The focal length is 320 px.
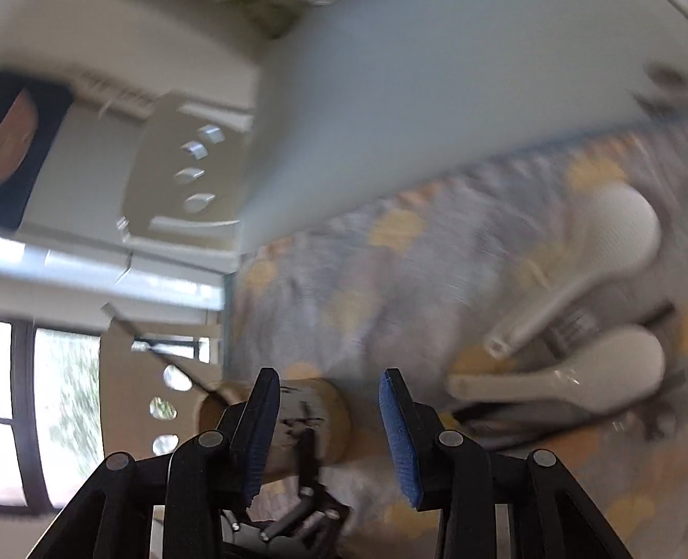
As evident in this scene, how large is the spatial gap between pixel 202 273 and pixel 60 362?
3.380ft

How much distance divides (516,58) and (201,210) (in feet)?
1.836

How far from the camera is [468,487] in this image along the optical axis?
2.26 inches

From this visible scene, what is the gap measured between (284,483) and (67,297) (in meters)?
1.423

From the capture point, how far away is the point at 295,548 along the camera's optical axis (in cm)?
17.1

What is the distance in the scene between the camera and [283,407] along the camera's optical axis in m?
0.234

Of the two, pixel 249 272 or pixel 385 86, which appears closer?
pixel 385 86

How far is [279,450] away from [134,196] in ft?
1.624

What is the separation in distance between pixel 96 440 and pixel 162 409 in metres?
1.457

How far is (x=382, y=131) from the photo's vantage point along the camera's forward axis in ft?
1.108

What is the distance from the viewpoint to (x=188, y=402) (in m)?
0.480

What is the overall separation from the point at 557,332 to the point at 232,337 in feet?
1.263

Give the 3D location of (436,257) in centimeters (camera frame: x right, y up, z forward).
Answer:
(8.0, 1.9, 26.8)

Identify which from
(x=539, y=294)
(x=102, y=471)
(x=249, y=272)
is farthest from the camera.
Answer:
(x=249, y=272)

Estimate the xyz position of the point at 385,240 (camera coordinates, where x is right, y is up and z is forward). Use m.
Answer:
(0.040, 0.037, 0.302)

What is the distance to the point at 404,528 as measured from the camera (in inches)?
8.75

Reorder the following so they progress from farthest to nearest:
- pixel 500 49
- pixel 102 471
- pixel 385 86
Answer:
pixel 385 86 > pixel 500 49 > pixel 102 471

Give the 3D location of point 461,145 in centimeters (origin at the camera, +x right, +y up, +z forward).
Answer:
(11.4, 13.0, 27.5)

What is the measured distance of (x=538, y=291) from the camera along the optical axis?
0.210 meters

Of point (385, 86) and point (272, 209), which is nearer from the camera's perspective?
point (385, 86)

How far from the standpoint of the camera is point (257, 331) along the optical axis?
38.8cm

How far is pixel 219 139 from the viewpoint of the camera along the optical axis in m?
0.603
